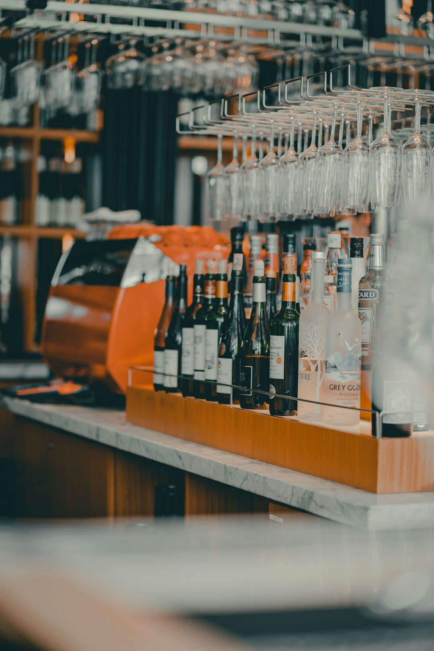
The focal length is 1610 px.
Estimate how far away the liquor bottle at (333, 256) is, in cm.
337.1
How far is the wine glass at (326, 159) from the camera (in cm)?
331.5
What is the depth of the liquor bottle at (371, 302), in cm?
317.4
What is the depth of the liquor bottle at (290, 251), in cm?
337.6
